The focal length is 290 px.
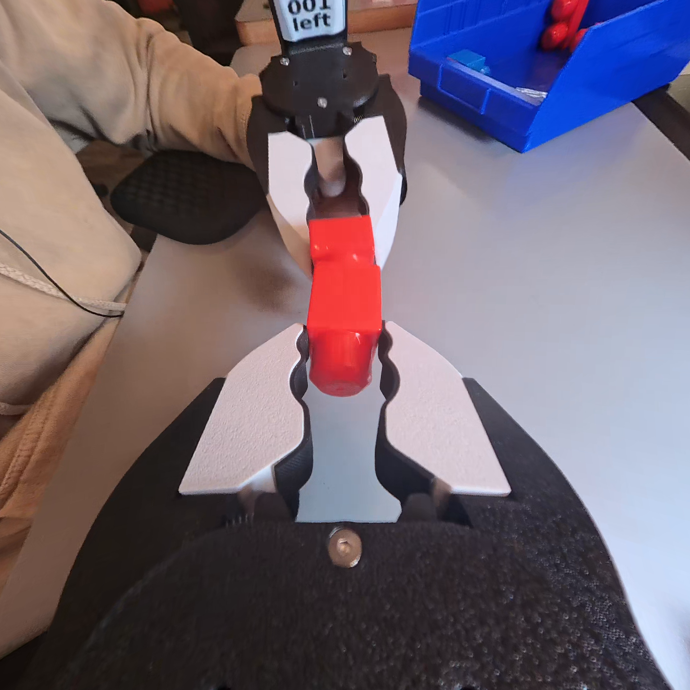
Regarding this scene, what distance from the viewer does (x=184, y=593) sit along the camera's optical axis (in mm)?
44

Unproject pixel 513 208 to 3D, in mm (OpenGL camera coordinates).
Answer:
(166, 134, -286)

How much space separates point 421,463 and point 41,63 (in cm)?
42.2

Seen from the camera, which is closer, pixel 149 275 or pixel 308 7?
pixel 308 7

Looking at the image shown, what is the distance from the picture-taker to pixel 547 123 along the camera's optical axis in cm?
30.1

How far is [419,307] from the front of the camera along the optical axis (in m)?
0.239

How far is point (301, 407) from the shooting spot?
83mm

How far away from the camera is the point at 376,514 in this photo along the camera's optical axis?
17.1cm

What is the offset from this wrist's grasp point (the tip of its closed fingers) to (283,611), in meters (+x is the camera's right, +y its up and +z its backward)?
(-0.009, -0.048, 0.102)

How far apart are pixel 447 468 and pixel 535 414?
0.163m

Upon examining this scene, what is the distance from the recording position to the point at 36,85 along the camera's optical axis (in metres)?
0.252

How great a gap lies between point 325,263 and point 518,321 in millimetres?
172

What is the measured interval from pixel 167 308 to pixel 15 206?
0.115 metres

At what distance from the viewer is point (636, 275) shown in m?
0.238

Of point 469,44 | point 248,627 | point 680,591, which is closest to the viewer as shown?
point 248,627

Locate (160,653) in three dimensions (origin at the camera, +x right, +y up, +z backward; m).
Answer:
(-0.025, -0.042, -0.039)

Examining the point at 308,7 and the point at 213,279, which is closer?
the point at 308,7

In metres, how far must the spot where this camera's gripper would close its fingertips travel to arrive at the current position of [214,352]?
0.137

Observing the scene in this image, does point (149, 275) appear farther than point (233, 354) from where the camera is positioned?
Yes

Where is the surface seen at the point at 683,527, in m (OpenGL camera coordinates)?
(0.184, -0.099, -0.158)

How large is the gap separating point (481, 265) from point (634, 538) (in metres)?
0.204

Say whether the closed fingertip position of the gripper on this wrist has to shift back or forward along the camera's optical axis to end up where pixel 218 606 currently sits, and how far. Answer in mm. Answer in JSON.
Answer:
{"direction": "back", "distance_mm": 101}

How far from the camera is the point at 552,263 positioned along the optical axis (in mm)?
251

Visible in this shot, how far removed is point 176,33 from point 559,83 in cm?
406.2

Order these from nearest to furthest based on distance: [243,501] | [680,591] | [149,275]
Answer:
[243,501], [680,591], [149,275]

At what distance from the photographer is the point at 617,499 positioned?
16.6cm

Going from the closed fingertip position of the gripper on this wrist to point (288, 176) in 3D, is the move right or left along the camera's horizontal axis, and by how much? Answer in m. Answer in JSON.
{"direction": "left", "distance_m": 0.033}
